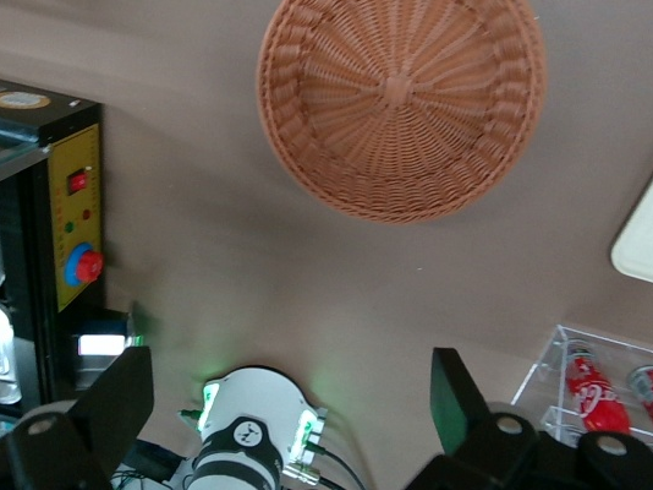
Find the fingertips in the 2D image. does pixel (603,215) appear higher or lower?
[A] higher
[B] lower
[A]
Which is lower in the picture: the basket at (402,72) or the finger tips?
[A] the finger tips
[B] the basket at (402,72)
[A]
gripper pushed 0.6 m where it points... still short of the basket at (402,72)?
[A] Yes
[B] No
[B]
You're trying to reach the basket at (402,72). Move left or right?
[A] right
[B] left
[A]
